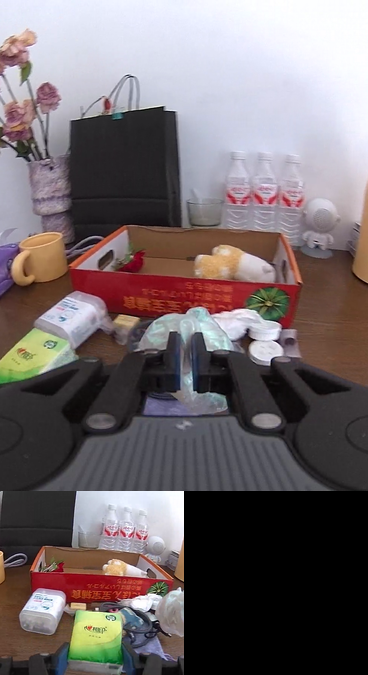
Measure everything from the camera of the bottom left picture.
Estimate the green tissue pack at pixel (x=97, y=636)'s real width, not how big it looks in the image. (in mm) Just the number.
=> 45
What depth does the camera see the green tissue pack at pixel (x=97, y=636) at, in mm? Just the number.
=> 157
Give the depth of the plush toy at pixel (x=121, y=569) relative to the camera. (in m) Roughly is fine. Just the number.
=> 0.48
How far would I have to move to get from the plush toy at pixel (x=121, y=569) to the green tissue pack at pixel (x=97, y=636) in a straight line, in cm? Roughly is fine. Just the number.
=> 36
